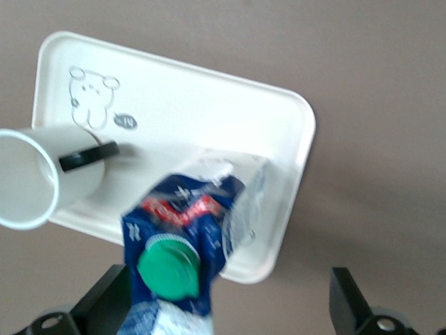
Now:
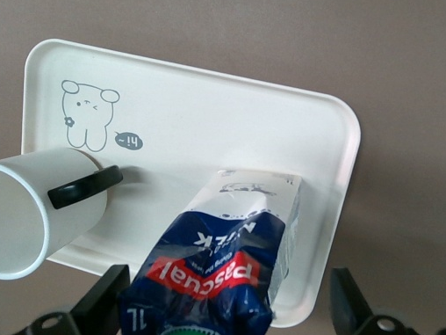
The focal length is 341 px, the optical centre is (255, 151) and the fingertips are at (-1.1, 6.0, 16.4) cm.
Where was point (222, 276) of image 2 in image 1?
[193, 211]
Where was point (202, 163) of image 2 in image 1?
[186, 143]
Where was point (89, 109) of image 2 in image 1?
[92, 93]
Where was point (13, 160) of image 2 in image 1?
[28, 131]
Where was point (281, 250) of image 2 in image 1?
[242, 207]
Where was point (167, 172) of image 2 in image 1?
[156, 149]
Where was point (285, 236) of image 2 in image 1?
[249, 202]
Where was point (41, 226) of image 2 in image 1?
[51, 185]
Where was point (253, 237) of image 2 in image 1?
[218, 190]
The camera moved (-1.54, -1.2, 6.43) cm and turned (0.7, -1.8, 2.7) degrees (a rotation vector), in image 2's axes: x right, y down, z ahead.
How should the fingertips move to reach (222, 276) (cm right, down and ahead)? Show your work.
Same point in image 1: (193, 211)
Lens distortion: small
Without the rotation = (193, 211) rotated by (-0.7, 1.8, -2.7) degrees = (207, 218)
Disparity in y = 218 - 276 = -58 px
Pixels from centre = 218 - 151 = 67 px
Depth = (focal length * move down - pixels from centre * move ahead) / disparity = (341 * (-1.2) - 67 * 6.43) / (-58) = (-409.2 - 430.81) / (-58) = -840.01 / (-58) = 14.5 cm
Right of the camera = (x - centre x) * depth / focal length = (222 - 255) * 14.5 / 341 = -1.4 cm
Down from the camera = (y - centre y) * depth / focal length = (276 - 151) * 14.5 / 341 = 5.3 cm
Offset = (right, down, depth) - fingertips = (-1.4, 5.3, 14.5) - (-1.1, 6.0, 16.4) = (-0.3, -0.7, -1.9) cm
Between the fingers? yes
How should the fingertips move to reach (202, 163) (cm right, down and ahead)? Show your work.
Same point in image 1: (186, 143)
Lens distortion: small, but the shift is too small to rely on once the turn is undone
Depth: about 31.0 cm
Right of the camera = (x - centre x) * depth / focal length = (202 - 255) * 31.0 / 341 = -4.8 cm
Down from the camera = (y - centre y) * depth / focal length = (163 - 151) * 31.0 / 341 = 1.1 cm
Offset = (right, down, depth) - fingertips = (-4.8, 1.1, 31.0) - (-1.1, 6.0, 16.4) = (-3.7, -4.9, 14.6) cm
Between the fingers? no
